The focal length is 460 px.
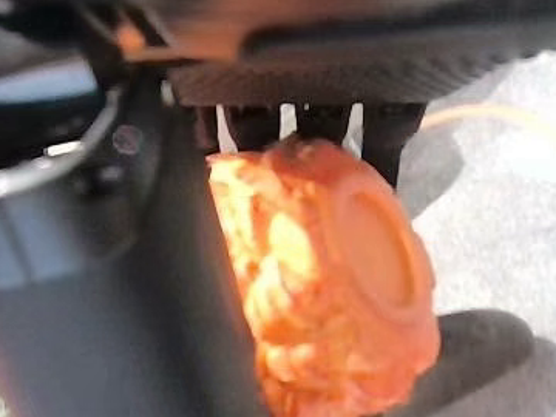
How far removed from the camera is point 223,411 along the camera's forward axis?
0.251ft

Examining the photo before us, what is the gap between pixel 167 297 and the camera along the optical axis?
0.06m

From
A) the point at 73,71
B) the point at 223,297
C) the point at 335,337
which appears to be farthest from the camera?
the point at 335,337

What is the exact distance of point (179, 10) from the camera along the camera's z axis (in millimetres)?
53

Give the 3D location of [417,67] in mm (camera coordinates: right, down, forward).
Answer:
(20, -21, 69)

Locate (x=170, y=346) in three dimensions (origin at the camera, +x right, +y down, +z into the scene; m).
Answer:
(-0.016, 0.020, 0.066)

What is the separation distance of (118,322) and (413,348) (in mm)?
77

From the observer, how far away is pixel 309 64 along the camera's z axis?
6.4cm

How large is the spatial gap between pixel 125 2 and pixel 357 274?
78 mm

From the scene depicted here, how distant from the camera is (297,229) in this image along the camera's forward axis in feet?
0.36

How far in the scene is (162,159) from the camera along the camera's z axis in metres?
0.06

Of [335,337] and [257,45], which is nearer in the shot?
[257,45]

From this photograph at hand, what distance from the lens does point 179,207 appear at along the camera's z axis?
0.07 meters

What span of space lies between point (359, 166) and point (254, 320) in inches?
1.99

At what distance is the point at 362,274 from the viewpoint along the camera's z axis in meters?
0.11

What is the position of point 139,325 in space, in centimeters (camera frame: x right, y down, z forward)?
(-1.9, 1.6, 6.1)

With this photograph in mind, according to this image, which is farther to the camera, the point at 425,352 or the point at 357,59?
the point at 425,352

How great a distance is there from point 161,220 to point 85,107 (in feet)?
0.05

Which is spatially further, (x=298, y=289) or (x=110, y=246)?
(x=298, y=289)

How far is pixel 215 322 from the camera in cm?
7.3

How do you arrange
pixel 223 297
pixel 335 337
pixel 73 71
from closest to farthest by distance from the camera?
pixel 73 71, pixel 223 297, pixel 335 337

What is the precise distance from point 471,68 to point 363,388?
2.79 inches

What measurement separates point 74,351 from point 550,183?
2.080 ft
